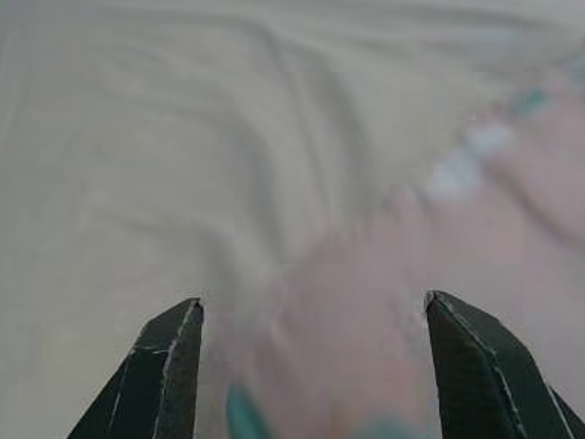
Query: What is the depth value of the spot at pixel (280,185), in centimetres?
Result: Roughly 37.0 centimetres.
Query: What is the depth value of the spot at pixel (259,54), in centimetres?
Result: Roughly 50.5 centimetres.
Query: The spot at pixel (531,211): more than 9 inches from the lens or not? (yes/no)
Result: Yes.
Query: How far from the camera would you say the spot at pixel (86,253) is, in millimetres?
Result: Roughly 355 millimetres.
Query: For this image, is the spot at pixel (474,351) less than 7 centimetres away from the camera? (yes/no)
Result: No.
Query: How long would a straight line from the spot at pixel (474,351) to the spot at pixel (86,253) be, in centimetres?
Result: Roughly 30.4 centimetres.
